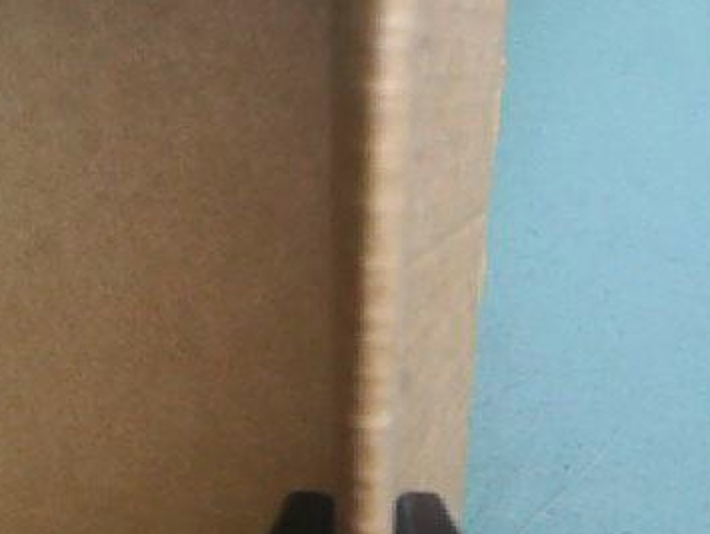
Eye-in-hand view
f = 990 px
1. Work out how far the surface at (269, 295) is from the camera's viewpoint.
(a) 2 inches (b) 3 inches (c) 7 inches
(c)
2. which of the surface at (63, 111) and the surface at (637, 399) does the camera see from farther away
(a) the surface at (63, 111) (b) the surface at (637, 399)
(b)
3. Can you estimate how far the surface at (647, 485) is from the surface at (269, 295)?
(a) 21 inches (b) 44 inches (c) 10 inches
(c)
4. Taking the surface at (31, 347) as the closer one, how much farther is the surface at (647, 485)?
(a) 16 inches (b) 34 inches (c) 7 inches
(c)
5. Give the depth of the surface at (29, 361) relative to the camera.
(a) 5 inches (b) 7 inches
(b)
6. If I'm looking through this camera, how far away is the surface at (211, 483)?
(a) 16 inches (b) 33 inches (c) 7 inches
(c)
